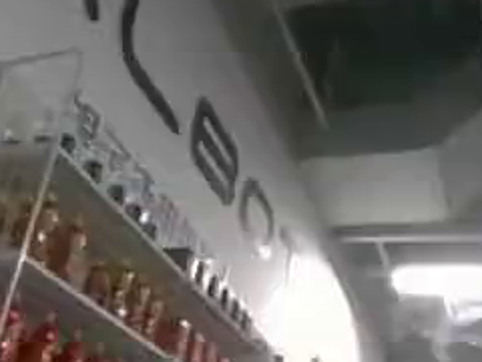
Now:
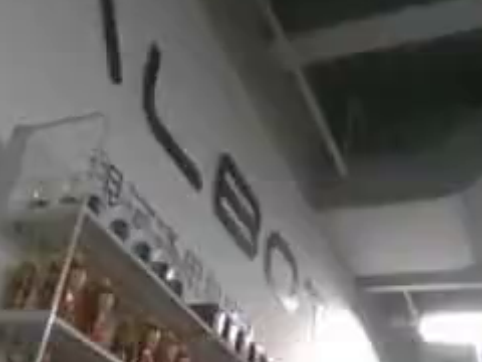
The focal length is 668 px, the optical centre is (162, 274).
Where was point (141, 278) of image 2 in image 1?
[115, 221]
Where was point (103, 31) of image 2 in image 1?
out of view
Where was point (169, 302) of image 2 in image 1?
[143, 245]
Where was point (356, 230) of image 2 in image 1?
[333, 180]
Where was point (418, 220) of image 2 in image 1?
[395, 171]
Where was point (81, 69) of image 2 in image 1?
[57, 4]
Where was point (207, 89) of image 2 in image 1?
[187, 30]
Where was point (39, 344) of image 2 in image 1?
[9, 283]
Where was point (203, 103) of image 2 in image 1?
[183, 45]
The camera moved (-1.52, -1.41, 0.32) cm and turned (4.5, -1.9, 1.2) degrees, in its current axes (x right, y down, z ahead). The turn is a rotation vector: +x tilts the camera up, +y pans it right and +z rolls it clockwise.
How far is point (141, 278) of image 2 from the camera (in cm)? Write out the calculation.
Same point in image 1: (115, 221)
Lens distortion: small
With the camera's turn undone = (115, 221) rotated by (-4.5, 1.9, -1.2) degrees = (137, 274)
Parallax in x = 137 - 141 = -4 px, too small to triangulate
Estimated depth: about 214.6 cm
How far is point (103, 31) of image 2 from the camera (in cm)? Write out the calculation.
Same point in image 1: out of view, so can't triangulate
Estimated depth: about 264.7 cm
